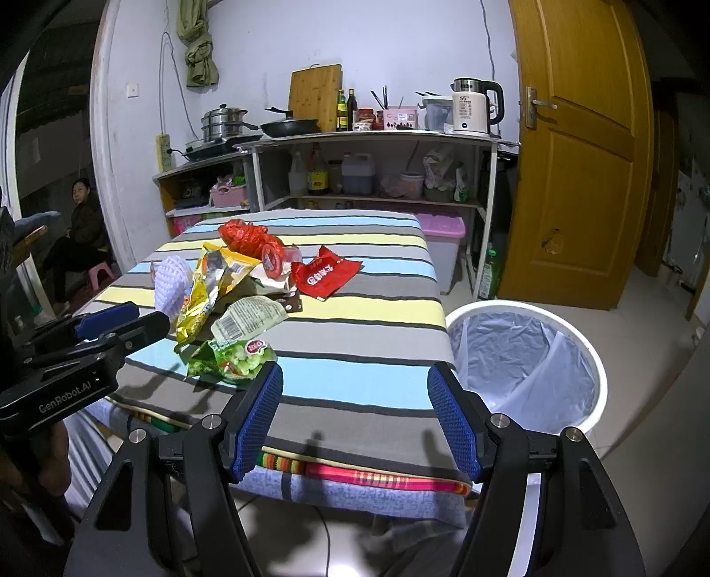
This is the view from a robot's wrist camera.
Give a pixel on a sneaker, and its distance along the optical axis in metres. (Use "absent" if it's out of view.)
absent
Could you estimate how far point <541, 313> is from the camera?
0.339 m.
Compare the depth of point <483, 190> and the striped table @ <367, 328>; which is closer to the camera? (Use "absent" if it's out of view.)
The striped table @ <367, 328>.
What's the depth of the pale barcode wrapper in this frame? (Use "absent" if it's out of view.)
0.268 m.
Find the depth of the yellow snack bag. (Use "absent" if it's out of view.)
0.254 m.
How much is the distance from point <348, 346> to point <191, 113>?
1.941 m.
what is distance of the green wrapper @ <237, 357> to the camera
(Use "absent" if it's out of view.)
0.203 m.
